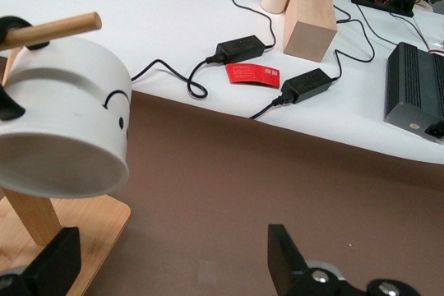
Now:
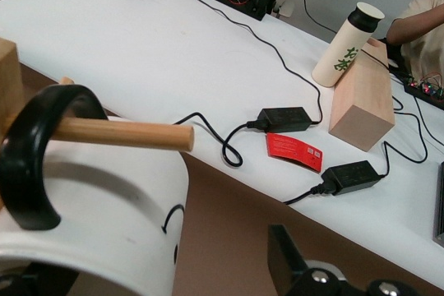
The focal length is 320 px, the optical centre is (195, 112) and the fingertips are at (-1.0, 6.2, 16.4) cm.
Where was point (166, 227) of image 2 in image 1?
[106, 104]
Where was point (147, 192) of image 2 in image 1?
[87, 78]
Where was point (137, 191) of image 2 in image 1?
[79, 77]
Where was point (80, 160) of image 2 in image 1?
[34, 66]
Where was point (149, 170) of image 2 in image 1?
[87, 62]
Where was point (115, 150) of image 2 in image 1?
[58, 52]
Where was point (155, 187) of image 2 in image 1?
[94, 73]
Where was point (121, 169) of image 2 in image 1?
[65, 65]
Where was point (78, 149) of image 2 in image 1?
[33, 59]
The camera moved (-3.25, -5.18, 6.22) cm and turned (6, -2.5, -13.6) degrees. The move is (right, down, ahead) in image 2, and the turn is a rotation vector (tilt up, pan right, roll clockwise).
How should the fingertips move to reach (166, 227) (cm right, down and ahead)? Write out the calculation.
Match in image 1: (106, 104)
Lens distortion: small
Without the rotation = (106, 104) rotated by (-6, 2.5, 13.6) degrees = (121, 118)
Shift in y = 118 - 227 = -109 px
Pixels from centre = 118 - 112 = 6 px
Depth = (focal length * move down - pixels from centre * move ahead) / shift = (320 * (-5.18) - 6 * 6.22) / (-109) = (-1657.6 - 37.32) / (-109) = -1694.92 / (-109) = 15.5 cm
Right of the camera = (x - centre x) * depth / focal length = (166 - 195) * 15.5 / 320 = -1.4 cm
Down from the camera = (y - centre y) * depth / focal length = (227 - 112) * 15.5 / 320 = 5.6 cm
Offset = (right, down, depth) - fingertips = (-1.4, 5.6, 15.5) - (-1.0, 6.2, 16.4) = (-0.4, -0.6, -0.9) cm
Between the fingers? yes
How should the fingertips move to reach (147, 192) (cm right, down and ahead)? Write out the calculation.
Match in image 1: (87, 78)
Lens distortion: small
Without the rotation = (87, 78) rotated by (-6, 2.5, 13.6) degrees = (110, 89)
Shift in y = 89 - 192 = -103 px
Pixels from centre = 89 - 112 = -23 px
Depth = (focal length * move down - pixels from centre * move ahead) / shift = (320 * (-5.18) - (-23) * 6.22) / (-103) = (-1657.6 - (-143.06)) / (-103) = -1514.54 / (-103) = 14.7 cm
Right of the camera = (x - centre x) * depth / focal length = (147 - 195) * 14.7 / 320 = -2.2 cm
Down from the camera = (y - centre y) * depth / focal length = (192 - 112) * 14.7 / 320 = 3.7 cm
Offset = (right, down, depth) - fingertips = (-2.2, 3.7, 14.7) - (-1.0, 6.2, 16.4) = (-1.2, -2.5, -1.7) cm
Between the fingers? no
